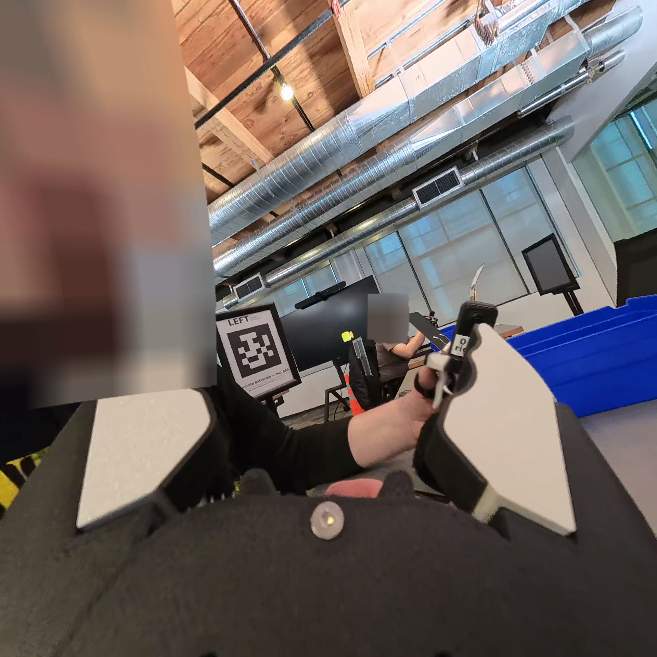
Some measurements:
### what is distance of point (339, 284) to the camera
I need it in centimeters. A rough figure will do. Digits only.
408

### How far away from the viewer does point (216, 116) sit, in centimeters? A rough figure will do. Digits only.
232

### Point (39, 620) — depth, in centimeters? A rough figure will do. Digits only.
4

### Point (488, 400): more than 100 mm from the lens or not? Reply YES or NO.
NO

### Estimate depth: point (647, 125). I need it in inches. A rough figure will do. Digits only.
154

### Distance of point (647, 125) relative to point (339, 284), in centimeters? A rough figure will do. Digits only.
489

